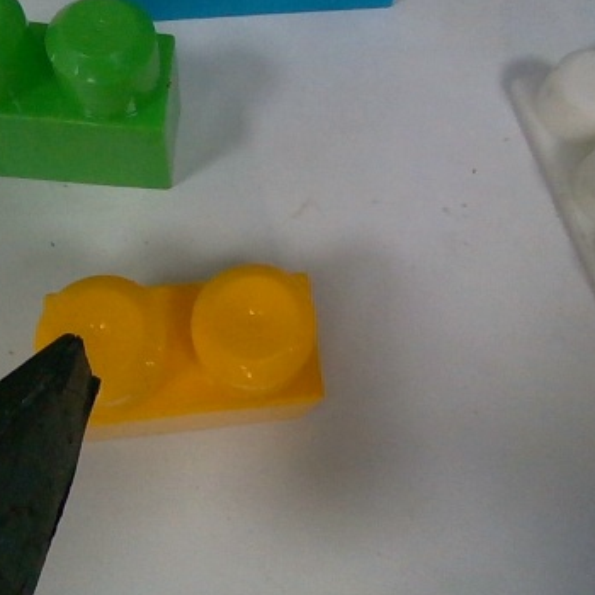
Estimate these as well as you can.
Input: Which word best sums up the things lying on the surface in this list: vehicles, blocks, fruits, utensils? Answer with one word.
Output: Blocks
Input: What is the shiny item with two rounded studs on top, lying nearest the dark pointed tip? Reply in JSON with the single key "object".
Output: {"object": "toy building block"}
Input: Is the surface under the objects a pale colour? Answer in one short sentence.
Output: Yes, the surface is a pale, whitish colour.
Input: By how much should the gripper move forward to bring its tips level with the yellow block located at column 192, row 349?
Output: 4.0 cm
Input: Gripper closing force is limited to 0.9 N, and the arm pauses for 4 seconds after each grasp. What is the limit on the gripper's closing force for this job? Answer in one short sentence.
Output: The gripper's closing force is limited to 0.9 N.
